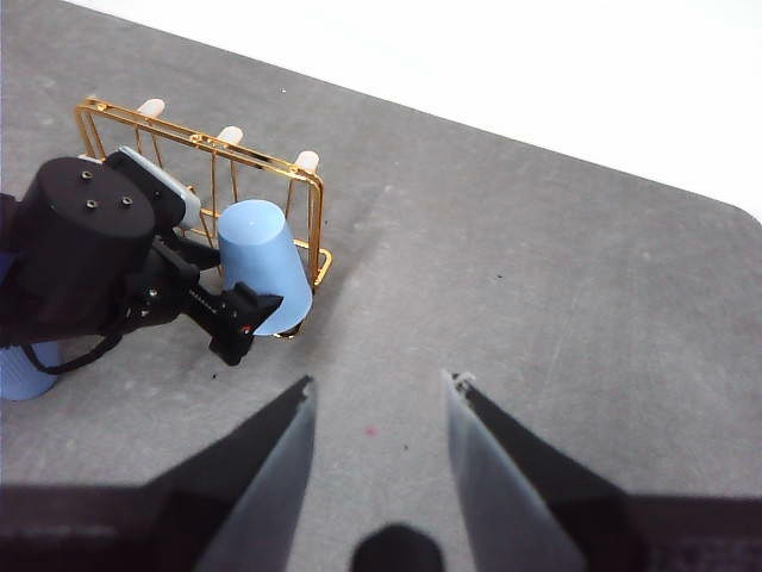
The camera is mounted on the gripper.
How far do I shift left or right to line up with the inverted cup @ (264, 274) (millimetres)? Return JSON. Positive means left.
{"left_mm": 105}
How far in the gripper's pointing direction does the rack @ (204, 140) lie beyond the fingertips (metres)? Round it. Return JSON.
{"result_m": 0.36}
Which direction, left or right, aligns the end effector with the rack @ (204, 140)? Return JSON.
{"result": "left"}
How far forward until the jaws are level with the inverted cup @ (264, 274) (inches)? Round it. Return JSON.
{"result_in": 12}
